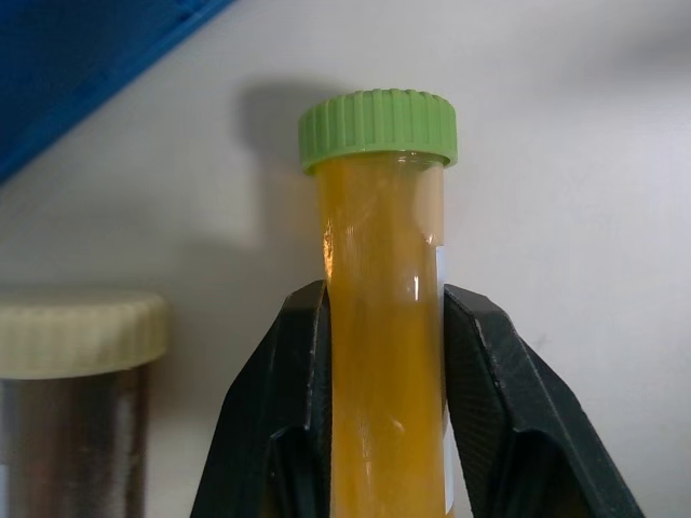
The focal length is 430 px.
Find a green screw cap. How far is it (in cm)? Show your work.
Position in the image: (370, 121)
Opposite edges: (299, 133), (455, 125)
Size in pixels = √((455 - 299)² + (133 - 125)²) = 156 px
True size ≈ 3.2 cm
Depth = focal length · true size / size in pixels = 430 · 3.2 / 156 = 8.8 cm
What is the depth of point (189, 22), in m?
0.10
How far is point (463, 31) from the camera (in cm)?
11.1
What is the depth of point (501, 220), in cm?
11.1
